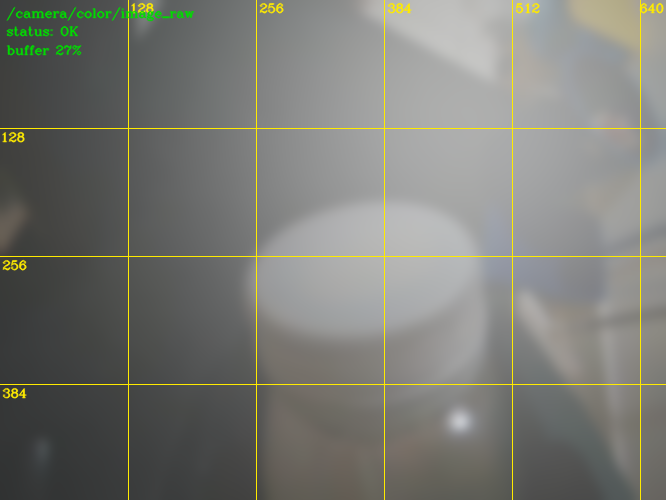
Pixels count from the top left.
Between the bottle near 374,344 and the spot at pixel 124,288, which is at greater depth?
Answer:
the spot at pixel 124,288
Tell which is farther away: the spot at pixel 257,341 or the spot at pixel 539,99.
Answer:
the spot at pixel 539,99
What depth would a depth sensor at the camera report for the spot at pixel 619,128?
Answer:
707 millimeters
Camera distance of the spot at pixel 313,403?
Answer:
61 millimeters
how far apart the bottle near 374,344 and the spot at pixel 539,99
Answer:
807 millimeters
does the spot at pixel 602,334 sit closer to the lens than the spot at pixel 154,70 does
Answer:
nope
